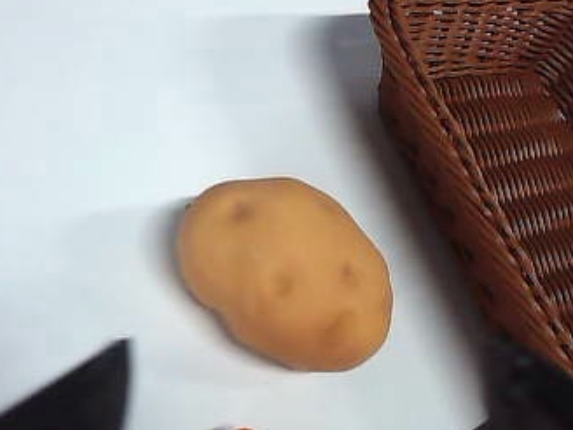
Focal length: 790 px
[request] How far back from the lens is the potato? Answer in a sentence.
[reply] The distance from the camera to the potato comes out to 29.1 cm.
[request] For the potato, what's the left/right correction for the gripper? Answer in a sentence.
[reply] Laterally, the potato lies away from the gripper tips by 1.0 cm to the left.
